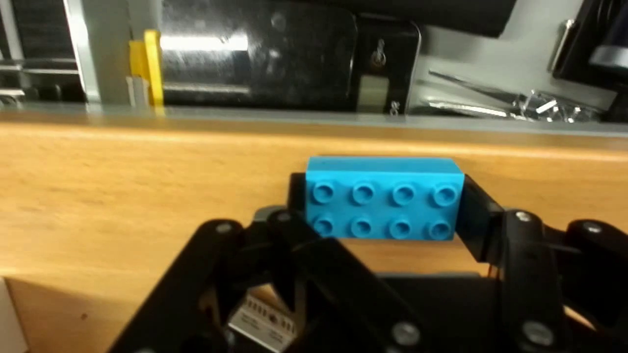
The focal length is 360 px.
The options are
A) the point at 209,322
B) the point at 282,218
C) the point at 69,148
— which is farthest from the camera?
the point at 69,148

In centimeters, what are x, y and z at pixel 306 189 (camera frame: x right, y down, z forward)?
(-0.4, 0.5, 15.4)

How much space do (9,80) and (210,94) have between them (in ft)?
0.50

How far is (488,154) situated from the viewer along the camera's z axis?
0.18 m

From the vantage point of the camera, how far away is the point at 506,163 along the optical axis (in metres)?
0.18

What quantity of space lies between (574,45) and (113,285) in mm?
367

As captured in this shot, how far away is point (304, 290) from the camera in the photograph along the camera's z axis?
98 millimetres

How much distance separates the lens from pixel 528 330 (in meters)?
0.07

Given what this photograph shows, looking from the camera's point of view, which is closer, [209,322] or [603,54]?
[209,322]

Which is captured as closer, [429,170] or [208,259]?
[208,259]

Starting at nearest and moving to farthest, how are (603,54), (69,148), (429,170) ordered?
(429,170), (69,148), (603,54)

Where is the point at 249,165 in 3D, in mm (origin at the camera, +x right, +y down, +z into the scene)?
(-35, -6, 190)

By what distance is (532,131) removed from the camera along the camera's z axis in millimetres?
195

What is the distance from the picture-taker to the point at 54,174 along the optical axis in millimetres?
201

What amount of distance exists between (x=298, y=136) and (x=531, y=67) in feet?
0.74

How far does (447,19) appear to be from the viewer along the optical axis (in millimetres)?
266

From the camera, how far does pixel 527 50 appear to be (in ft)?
0.96

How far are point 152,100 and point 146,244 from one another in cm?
14.7

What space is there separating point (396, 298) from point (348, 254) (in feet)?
0.07

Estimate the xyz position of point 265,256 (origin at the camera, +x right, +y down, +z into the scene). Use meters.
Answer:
(-0.016, 0.025, 0.114)

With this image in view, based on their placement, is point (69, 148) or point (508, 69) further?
point (508, 69)

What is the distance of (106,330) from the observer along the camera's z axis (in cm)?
23.2

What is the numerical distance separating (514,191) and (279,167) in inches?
4.73
